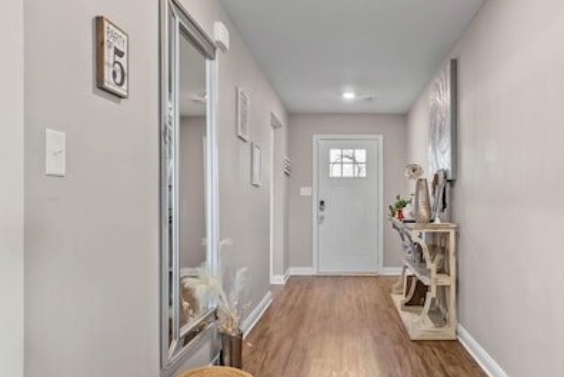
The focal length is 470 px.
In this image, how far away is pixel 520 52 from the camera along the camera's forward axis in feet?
7.24

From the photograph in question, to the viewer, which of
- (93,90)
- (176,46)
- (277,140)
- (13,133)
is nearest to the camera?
(13,133)

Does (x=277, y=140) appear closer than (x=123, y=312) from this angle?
No

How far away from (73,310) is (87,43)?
78 centimetres

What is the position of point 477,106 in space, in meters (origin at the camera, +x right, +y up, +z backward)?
(1.28, 0.54, -2.95)

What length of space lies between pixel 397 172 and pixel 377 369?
397cm

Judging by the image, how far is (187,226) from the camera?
2326 millimetres

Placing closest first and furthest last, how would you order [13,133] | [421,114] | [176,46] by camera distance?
[13,133] → [176,46] → [421,114]

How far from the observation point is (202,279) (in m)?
2.41

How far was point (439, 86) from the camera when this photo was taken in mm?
3944

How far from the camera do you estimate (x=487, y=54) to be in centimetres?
274

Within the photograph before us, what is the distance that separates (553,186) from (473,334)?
5.08 feet

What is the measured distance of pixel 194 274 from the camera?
7.78 feet

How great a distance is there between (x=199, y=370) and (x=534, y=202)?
1.67 metres

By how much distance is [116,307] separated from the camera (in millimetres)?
1649

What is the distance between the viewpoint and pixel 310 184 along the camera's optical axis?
21.4 feet

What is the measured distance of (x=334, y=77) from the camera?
4.65m

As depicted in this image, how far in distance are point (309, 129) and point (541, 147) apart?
15.5 ft

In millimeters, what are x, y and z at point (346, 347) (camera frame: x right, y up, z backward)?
(456, -1116, -3251)

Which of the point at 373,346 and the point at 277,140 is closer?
the point at 373,346

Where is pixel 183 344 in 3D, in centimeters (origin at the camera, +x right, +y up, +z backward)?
(-44, -72, -222)

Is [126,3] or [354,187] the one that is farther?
[354,187]

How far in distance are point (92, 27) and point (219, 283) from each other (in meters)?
1.41
